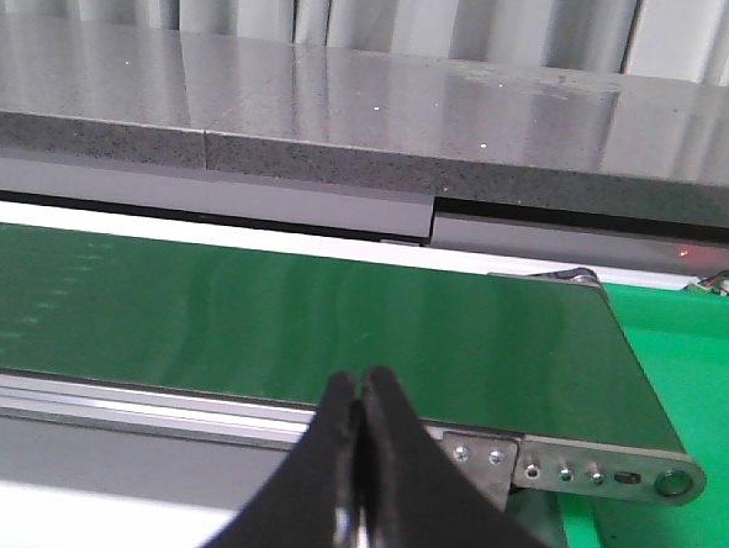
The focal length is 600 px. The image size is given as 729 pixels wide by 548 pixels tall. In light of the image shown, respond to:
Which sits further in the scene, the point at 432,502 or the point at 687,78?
the point at 687,78

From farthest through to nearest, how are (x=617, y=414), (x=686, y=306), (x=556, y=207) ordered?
(x=556, y=207) → (x=686, y=306) → (x=617, y=414)

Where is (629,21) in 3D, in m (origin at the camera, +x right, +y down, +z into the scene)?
(0.442, -0.420, 0.999)

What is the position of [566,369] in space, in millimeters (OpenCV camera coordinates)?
(108, 51, 325)

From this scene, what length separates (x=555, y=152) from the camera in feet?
1.99

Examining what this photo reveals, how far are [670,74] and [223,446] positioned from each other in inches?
39.41

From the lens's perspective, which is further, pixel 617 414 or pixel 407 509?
pixel 617 414

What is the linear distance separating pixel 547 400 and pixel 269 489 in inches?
9.81

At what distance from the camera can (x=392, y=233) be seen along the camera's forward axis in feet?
2.04

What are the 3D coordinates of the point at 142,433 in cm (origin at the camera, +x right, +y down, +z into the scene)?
(-12.5, 9.0, 34.6)

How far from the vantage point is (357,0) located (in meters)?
1.02

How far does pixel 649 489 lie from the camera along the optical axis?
0.28m

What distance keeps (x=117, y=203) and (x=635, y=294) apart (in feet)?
1.68

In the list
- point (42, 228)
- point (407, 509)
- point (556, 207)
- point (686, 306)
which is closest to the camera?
point (407, 509)

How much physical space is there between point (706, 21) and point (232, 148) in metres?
0.84

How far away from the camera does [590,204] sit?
570 mm

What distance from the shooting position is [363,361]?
1.057 feet

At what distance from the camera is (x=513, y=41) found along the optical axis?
3.425 feet

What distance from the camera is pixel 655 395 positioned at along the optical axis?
31.0cm

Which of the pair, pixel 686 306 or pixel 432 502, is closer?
pixel 432 502

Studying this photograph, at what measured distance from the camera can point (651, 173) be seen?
567mm

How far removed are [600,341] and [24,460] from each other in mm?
330

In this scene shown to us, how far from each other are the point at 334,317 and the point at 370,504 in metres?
0.26
